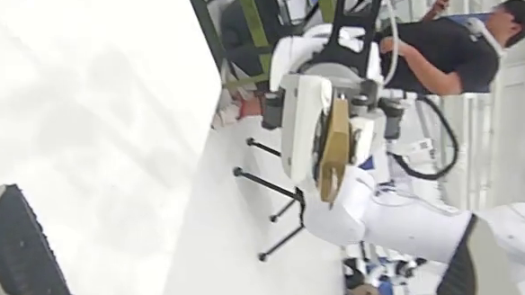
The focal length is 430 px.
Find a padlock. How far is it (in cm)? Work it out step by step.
Pixel: (336, 151)
Opposite edges: (326, 203), (345, 99)
Span in the image = √((345 - 326)² + (203 - 99)²) = 106 px
True span ≈ 5.3 cm
Depth = focal length × true span / span in the image = 430 × 5.3 / 106 = 21.5 cm
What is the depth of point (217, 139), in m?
2.528
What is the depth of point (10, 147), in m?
0.331
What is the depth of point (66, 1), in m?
0.420
